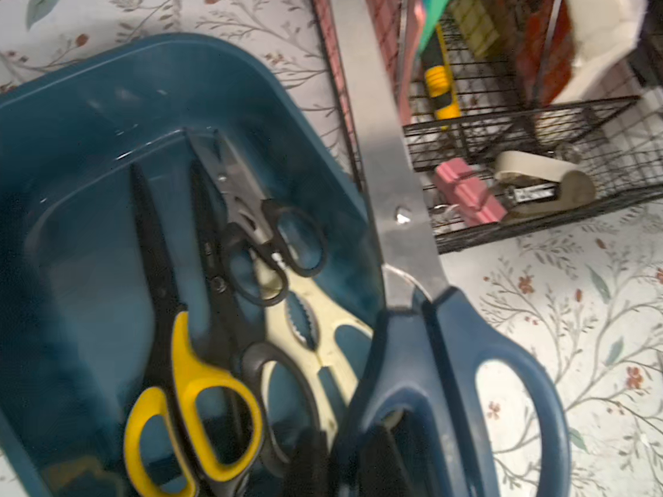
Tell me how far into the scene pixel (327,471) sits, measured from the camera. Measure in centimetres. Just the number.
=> 8.4
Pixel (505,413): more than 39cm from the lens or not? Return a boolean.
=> false
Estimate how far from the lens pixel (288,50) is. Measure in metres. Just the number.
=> 0.280
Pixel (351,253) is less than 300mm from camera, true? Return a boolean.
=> true
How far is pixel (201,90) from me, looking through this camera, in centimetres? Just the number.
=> 22.4
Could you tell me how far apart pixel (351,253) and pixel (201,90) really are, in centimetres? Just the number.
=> 12.4
